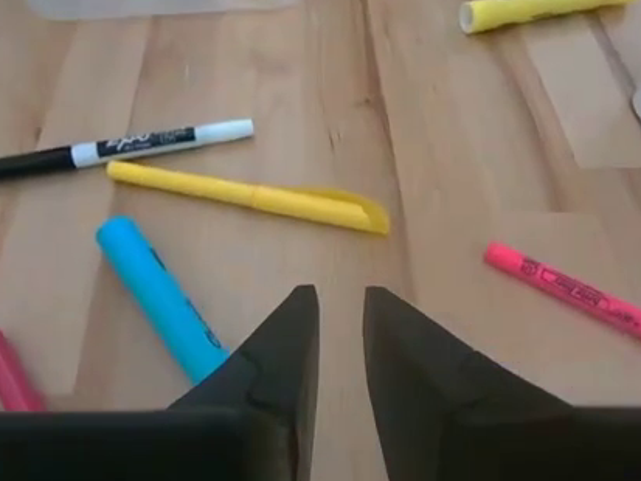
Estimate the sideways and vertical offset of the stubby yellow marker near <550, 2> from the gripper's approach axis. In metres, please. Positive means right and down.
0.143, -0.074

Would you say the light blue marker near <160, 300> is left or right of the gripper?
left

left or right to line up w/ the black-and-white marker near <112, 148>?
left

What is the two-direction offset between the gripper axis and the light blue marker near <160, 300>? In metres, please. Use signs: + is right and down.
-0.064, 0.042

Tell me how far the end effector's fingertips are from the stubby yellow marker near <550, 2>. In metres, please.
0.287

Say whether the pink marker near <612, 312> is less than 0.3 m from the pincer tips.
yes

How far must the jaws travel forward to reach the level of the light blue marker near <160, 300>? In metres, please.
0.077

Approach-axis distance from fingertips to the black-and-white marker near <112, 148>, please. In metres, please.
0.148

